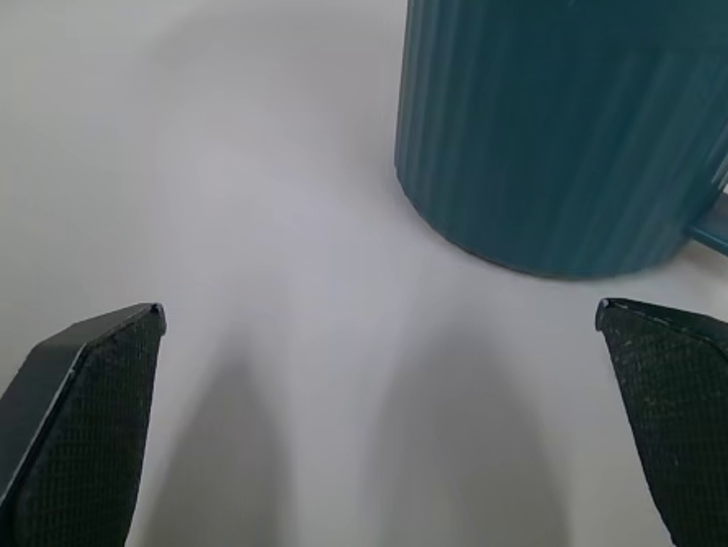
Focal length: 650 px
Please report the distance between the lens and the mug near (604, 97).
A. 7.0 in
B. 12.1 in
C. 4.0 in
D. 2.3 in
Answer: C
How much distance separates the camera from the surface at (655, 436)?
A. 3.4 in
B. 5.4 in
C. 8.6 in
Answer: A
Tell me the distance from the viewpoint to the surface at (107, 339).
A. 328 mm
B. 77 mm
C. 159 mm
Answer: B
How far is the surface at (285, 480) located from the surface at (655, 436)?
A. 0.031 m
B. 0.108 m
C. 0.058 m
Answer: C
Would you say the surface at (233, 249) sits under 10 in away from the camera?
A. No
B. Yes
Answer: B
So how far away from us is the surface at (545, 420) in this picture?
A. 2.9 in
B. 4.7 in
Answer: B
